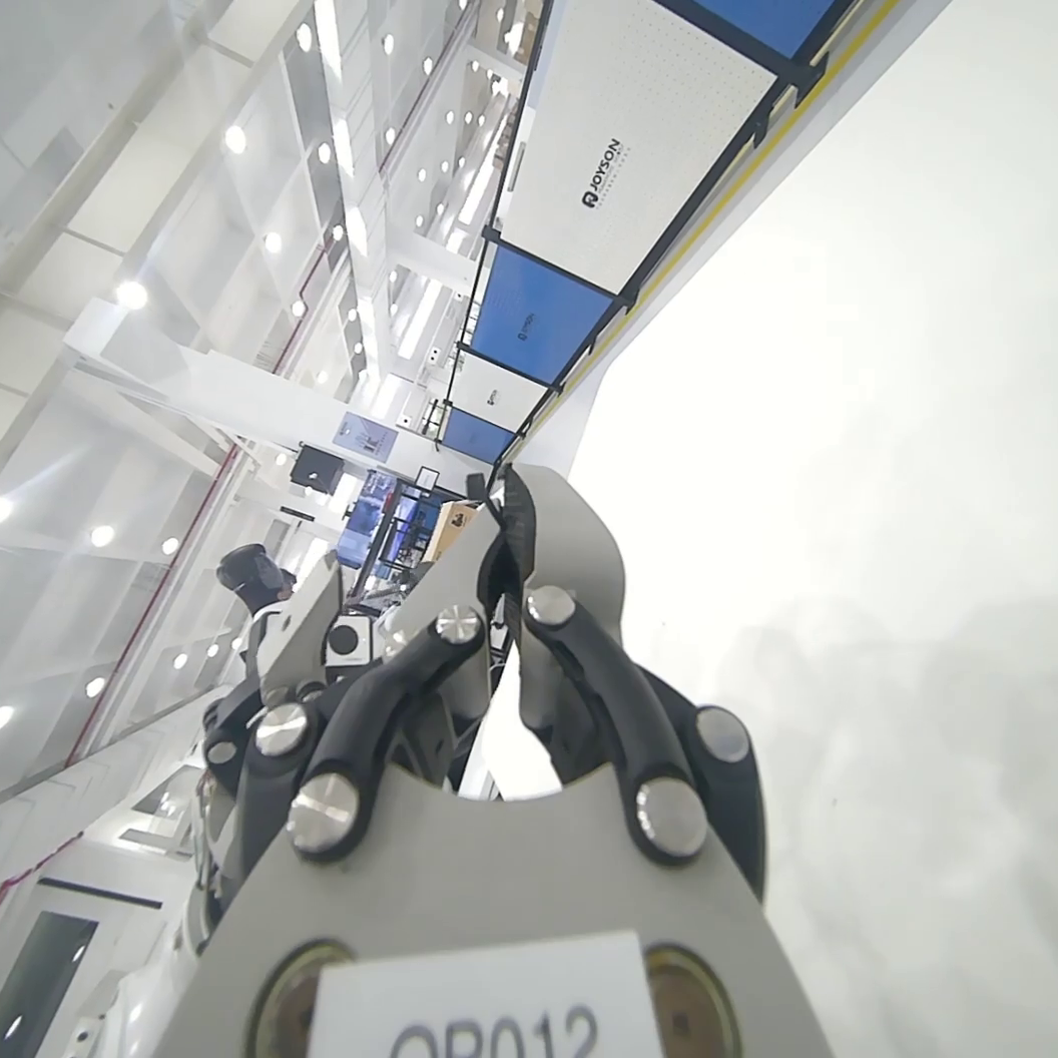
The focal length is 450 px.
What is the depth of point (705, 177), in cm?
219.0
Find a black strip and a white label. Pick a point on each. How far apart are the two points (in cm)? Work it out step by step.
Black strip: at (53, 883), depth ~ 418.3 cm
White label: at (548, 997), depth ~ 4.3 cm
Gap in the image plane ~ 569.6 cm
Depth gap = 418.3 - 4.3 = 414.0 cm
Distance = sqrt(gap in the image plane**2 + depth gap**2) = sqrt(569.6**2 + 414.0**2) = 704.2 cm
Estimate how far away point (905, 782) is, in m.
0.14
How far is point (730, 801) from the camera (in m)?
0.06
